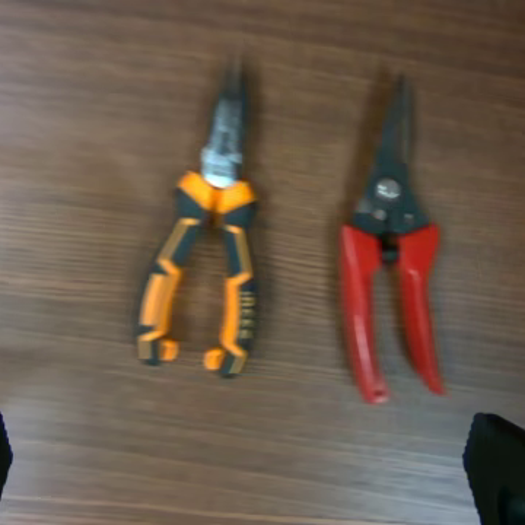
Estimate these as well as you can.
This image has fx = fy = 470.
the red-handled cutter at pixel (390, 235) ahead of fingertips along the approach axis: 6 inches
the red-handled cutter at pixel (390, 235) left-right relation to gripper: right
